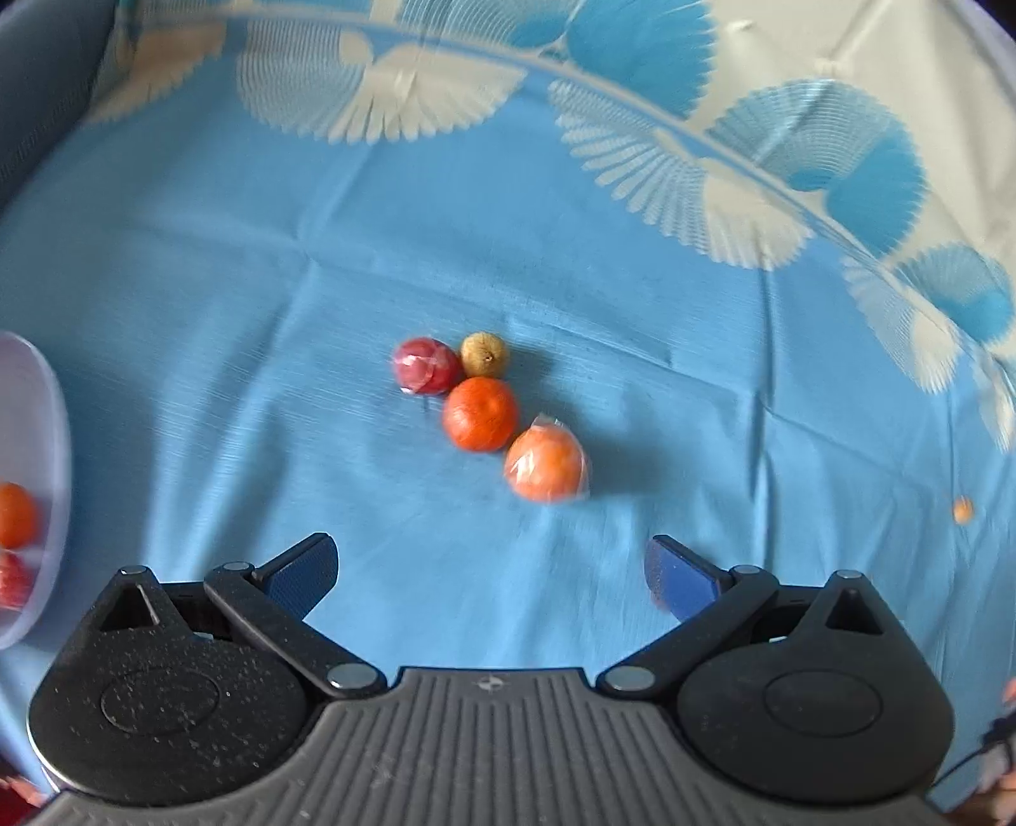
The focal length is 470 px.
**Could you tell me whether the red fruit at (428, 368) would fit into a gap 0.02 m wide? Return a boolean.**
False

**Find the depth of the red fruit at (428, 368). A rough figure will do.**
Around 0.23 m.

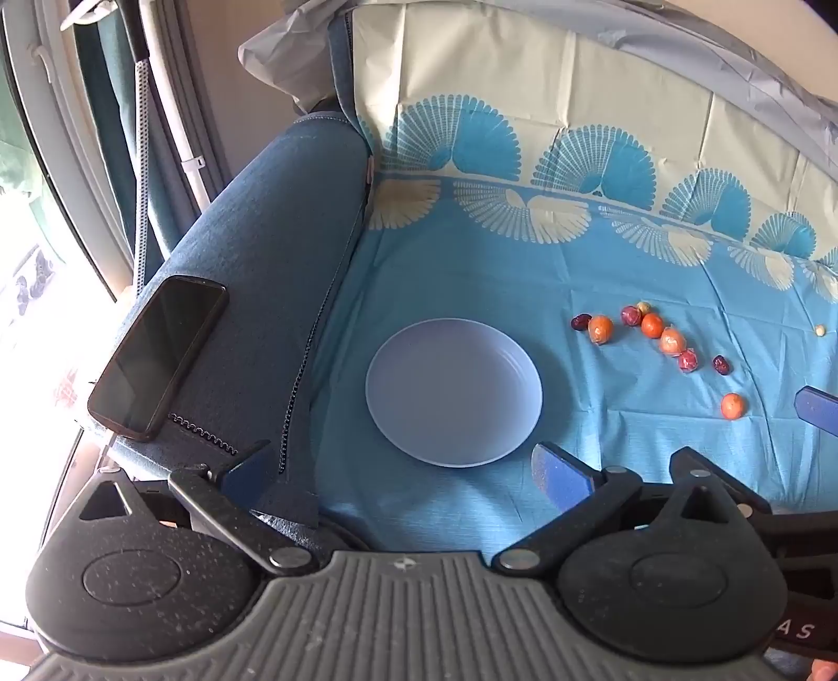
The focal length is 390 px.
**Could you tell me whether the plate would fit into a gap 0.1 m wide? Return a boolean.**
False

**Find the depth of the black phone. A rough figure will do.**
Around 0.25 m.

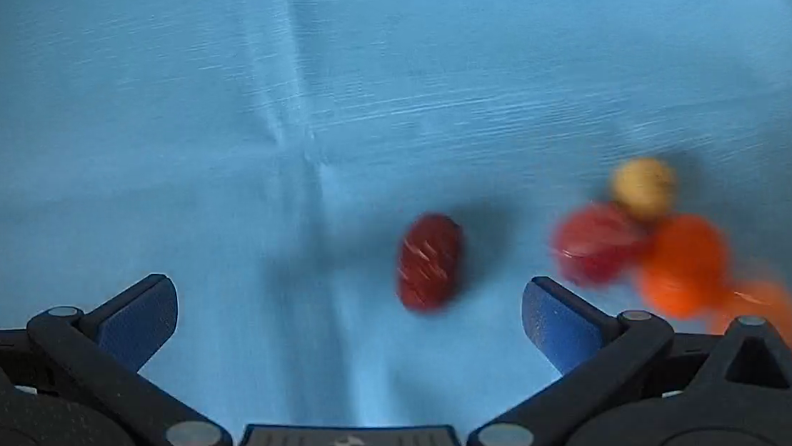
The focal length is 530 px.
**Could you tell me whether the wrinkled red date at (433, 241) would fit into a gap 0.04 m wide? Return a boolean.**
True

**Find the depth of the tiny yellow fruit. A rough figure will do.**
Around 0.17 m.

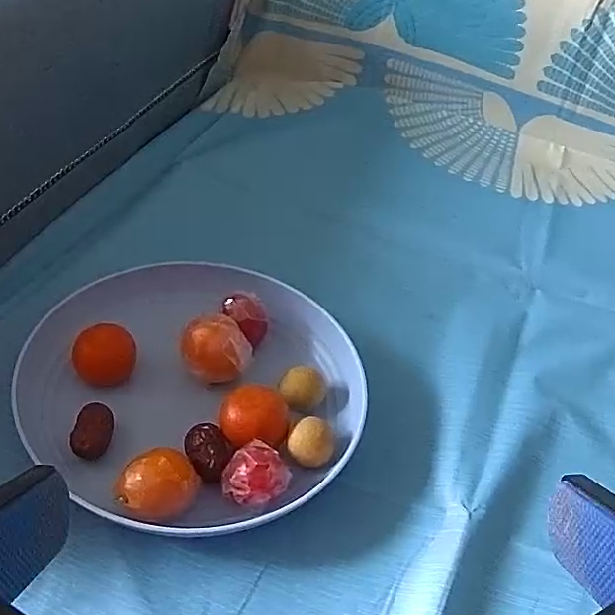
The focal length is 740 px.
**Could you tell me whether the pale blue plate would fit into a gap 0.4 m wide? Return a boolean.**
True

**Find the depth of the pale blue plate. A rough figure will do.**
Around 0.45 m.

